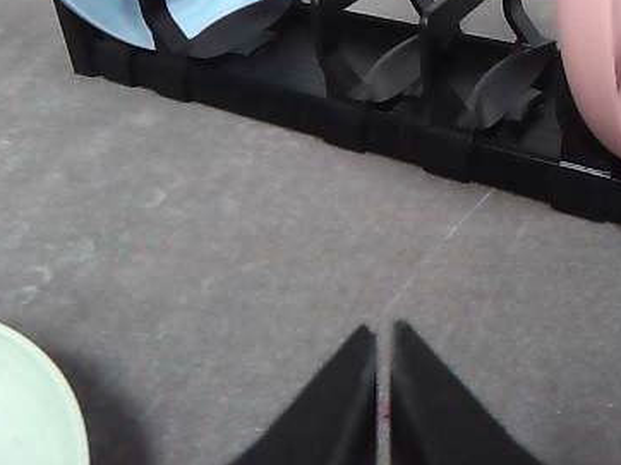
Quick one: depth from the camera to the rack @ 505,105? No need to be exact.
381 mm

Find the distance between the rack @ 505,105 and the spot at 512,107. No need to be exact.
5 mm

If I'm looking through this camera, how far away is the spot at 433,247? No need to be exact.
326 mm

